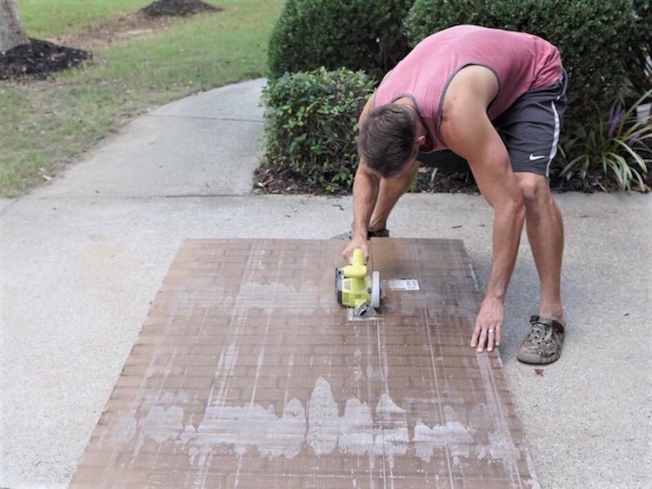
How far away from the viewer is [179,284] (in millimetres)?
2811

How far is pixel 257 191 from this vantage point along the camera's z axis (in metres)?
4.39

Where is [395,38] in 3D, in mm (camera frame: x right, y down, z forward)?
(529, -1578, 5109)

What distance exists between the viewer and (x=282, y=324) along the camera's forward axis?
2535 mm

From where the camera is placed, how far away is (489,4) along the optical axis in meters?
3.83

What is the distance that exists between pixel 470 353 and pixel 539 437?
357 mm

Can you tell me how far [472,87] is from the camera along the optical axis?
2328 mm

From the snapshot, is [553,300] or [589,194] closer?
[553,300]

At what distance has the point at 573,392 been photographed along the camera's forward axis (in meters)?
2.48

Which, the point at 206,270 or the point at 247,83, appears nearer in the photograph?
the point at 206,270

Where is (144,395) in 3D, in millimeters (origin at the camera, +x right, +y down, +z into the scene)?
(-586, 489, 2156)

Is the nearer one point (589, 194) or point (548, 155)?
point (548, 155)

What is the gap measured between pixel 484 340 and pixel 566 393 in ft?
1.25

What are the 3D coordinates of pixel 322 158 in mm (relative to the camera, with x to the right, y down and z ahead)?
(-26, -569, 4410)

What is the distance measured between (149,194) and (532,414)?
286cm

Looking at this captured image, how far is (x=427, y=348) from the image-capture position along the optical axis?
7.86ft

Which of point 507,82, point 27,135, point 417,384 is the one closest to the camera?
point 417,384

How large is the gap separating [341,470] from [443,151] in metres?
1.42

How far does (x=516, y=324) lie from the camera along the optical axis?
2902 millimetres

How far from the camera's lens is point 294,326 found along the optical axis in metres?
2.52

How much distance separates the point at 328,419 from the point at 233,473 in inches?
13.7

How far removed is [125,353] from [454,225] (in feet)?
6.56

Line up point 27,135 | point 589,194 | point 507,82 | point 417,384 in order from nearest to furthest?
point 417,384, point 507,82, point 589,194, point 27,135
